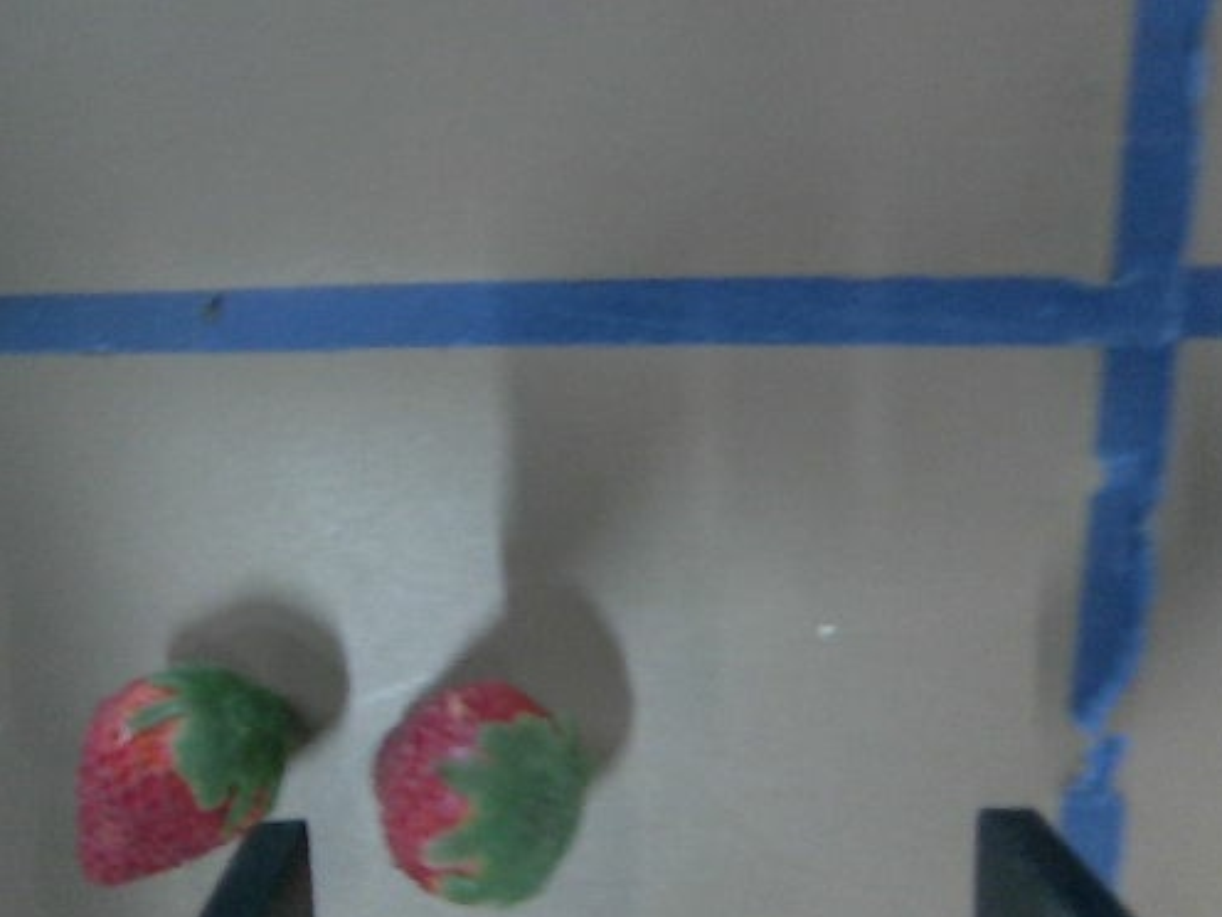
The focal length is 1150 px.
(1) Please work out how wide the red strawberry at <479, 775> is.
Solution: Approx. 0.031 m.
